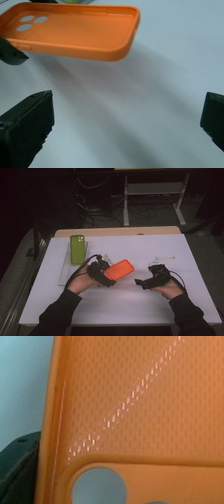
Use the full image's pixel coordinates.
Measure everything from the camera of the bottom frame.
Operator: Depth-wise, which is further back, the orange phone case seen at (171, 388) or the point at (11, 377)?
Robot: the point at (11, 377)
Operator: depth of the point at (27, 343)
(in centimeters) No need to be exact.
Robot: around 19 centimeters
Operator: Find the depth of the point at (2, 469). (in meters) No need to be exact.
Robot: around 0.07 meters
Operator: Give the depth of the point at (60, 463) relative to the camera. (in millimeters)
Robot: around 83 millimeters
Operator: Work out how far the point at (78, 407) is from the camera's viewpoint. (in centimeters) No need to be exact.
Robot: around 9 centimeters
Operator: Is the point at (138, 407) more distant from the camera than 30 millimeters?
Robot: yes
